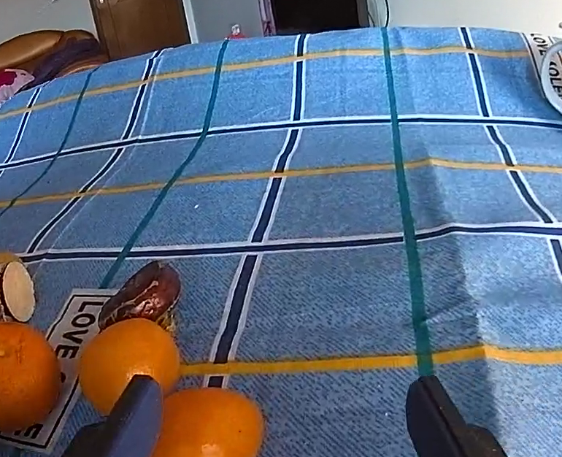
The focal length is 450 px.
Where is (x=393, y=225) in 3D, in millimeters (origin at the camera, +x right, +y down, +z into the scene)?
(58, -2, 227)

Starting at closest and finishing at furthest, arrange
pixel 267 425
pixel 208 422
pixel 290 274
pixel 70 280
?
pixel 208 422
pixel 267 425
pixel 290 274
pixel 70 280

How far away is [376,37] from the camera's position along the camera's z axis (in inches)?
15.16

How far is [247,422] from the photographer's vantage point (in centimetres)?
12.3

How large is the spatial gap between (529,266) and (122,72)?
0.416 meters

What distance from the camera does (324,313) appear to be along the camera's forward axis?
0.184 meters

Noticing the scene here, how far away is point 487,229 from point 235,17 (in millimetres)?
3286

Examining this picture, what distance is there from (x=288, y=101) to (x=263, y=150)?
0.220 ft

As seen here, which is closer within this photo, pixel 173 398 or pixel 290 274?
pixel 173 398

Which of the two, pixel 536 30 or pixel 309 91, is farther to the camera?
pixel 536 30

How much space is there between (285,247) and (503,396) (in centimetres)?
12.9

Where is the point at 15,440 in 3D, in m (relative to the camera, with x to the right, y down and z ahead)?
(-0.110, 0.085, 0.146)

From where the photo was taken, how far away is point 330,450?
13.1cm

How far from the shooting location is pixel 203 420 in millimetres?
118

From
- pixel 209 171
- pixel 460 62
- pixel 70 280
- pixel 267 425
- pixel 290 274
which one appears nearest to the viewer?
pixel 267 425

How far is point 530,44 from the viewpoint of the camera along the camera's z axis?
13.73 inches

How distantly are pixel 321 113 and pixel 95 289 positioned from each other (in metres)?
0.226

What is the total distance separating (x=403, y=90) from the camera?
354mm

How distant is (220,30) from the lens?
3495 millimetres

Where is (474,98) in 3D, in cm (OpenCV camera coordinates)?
(16.0, -11.0, 33.8)

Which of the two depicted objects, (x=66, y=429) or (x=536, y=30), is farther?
(x=536, y=30)

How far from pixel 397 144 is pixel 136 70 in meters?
0.279

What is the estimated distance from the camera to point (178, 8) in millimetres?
4052
